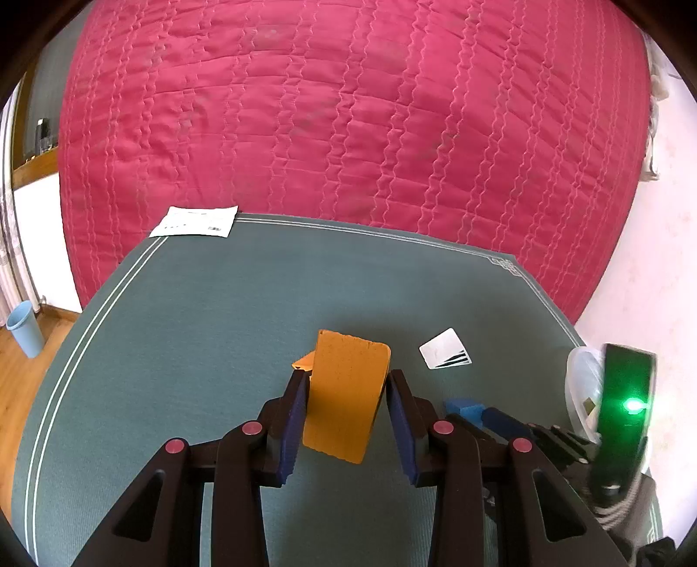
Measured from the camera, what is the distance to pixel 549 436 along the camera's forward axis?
14.4 centimetres

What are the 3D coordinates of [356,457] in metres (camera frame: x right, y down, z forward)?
(0.003, 0.067, 0.107)

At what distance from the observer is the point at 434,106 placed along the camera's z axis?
374 mm

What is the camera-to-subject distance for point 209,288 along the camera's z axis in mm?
288

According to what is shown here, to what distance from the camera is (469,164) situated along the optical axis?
0.45 metres

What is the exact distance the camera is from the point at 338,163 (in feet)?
1.44

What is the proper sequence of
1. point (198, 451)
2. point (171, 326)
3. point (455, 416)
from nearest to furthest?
point (198, 451), point (455, 416), point (171, 326)

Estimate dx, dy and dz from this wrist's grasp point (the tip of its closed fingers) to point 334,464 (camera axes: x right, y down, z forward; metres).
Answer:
(-0.011, 0.078, 0.039)

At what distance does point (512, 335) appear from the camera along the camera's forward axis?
334 mm

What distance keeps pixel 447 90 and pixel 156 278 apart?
1.851ft

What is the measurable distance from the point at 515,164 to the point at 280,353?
582mm

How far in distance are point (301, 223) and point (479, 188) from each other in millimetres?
374

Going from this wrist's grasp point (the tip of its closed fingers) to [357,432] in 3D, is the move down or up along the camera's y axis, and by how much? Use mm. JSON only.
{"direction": "down", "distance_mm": 19}

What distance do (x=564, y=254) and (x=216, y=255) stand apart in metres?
0.84

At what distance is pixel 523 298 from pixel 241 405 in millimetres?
485

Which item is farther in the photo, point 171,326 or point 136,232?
point 136,232

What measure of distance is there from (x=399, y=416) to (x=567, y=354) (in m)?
0.41

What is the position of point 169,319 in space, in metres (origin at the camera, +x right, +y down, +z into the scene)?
(-0.190, 0.014, 0.238)

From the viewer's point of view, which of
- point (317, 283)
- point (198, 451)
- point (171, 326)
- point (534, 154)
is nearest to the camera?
point (198, 451)

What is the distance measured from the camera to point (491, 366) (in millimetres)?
277

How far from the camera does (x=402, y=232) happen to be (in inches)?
20.30

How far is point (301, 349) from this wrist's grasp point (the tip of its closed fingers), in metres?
0.13

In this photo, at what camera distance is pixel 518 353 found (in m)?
0.30

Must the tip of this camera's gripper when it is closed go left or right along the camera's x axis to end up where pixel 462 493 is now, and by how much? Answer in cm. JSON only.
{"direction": "right", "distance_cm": 2.7}

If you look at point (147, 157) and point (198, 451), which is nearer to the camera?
point (198, 451)

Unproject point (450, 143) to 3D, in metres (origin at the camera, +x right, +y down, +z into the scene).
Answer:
(0.194, -0.312, 0.422)
